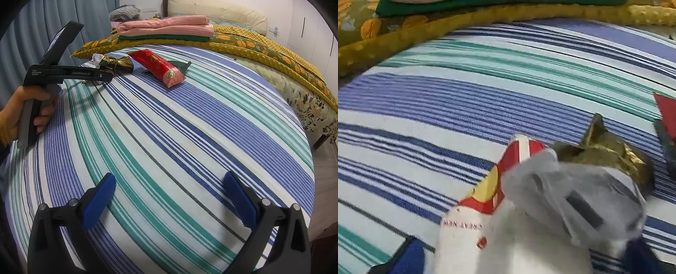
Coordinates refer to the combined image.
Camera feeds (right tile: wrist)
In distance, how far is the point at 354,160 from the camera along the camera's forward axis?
15.2 centimetres

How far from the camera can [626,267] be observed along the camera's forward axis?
0.099 meters

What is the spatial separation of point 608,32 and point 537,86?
6.23 inches

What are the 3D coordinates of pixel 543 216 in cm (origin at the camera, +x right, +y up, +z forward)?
(1.1, -2.5, 7.6)

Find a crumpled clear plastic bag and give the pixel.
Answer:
[576, 200]

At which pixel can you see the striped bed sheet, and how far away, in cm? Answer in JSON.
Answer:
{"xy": [400, 125], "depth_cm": 17.2}

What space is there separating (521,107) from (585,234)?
4.78 inches

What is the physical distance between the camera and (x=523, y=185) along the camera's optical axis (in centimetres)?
7.4

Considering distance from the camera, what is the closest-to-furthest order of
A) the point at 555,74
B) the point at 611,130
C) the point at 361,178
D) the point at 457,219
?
1. the point at 457,219
2. the point at 361,178
3. the point at 611,130
4. the point at 555,74

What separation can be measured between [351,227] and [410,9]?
23.2 centimetres

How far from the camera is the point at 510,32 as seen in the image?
266mm

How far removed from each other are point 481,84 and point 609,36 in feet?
0.573

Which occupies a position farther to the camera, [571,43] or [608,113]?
[571,43]

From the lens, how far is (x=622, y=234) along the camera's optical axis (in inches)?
2.68

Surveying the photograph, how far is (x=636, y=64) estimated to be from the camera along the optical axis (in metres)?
0.227

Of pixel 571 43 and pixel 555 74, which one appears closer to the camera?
pixel 555 74

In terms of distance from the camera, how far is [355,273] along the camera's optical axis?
0.100 meters

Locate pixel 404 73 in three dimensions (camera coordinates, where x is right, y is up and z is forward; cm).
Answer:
(-9.6, 6.2, 22.0)

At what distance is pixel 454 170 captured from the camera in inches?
5.64
